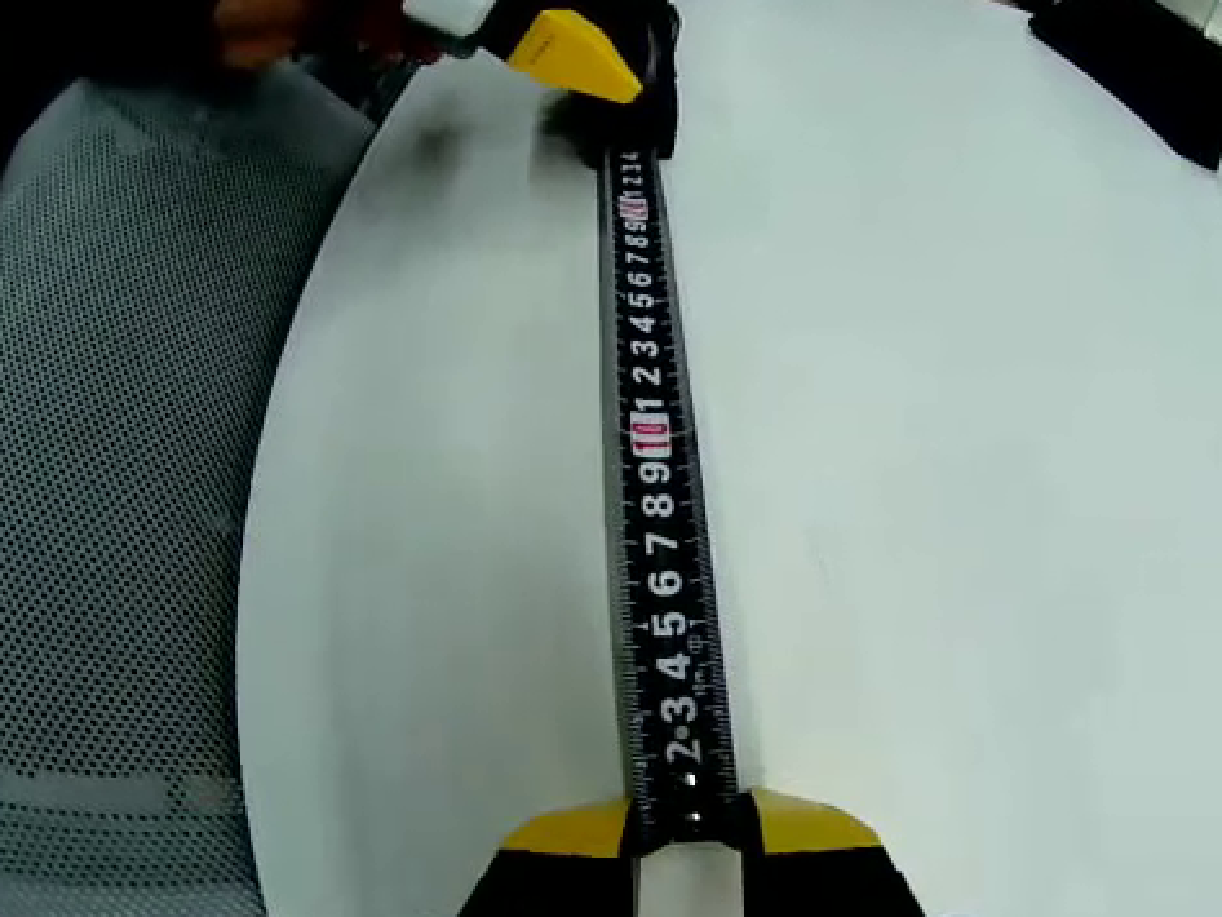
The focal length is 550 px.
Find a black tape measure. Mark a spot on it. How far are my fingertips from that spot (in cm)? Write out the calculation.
Where the fingertips would meet: pixel (691, 792), depth ≈ 12.5 cm
Black tape measure: pixel (667, 649), depth ≈ 12.6 cm
Ahead = object depth - fingertip depth = 12.6 - 12.5 = 0.1 cm
Right of the fingertips ≈ -0.6 cm
Down from the fingertips ≈ -3.7 cm
Straight-line distance = sqrt(ahead^2 + right^2 + down^2) = sqrt(0.1^2 + (-0.6)^2 + (-3.7)^2) = 3.7 cm
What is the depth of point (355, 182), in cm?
22.0
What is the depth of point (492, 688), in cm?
13.6
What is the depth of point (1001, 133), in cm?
19.8
